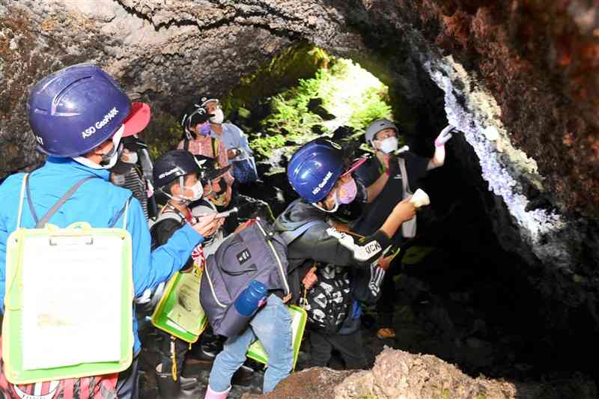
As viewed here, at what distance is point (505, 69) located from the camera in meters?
2.53

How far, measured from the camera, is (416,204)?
3.62m

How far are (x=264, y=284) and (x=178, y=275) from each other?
112 cm

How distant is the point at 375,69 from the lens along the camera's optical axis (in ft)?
21.8

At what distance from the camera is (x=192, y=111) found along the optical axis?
6227 millimetres

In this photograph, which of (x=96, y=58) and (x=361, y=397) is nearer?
(x=361, y=397)

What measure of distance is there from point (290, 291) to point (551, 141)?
2.02 meters

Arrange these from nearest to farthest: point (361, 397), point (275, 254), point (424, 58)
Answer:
point (361, 397)
point (275, 254)
point (424, 58)

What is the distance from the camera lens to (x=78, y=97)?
2453mm

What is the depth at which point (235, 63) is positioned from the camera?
23.0 feet

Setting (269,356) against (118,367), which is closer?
(118,367)

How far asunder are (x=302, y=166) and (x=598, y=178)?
6.50 feet

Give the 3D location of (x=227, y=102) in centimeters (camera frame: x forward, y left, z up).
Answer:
(815, 114, 152)

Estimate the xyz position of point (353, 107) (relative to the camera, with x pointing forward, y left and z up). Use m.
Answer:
(8.30, -0.87, 1.47)

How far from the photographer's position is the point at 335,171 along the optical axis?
3676 mm

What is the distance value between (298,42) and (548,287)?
430 centimetres

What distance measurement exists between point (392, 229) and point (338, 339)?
1181mm

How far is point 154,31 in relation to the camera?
18.5 ft

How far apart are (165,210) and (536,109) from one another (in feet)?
10.0

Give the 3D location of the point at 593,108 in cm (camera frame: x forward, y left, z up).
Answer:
(171, -97, 30)

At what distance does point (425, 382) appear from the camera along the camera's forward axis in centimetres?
269

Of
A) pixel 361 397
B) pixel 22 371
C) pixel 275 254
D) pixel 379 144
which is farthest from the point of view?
pixel 379 144
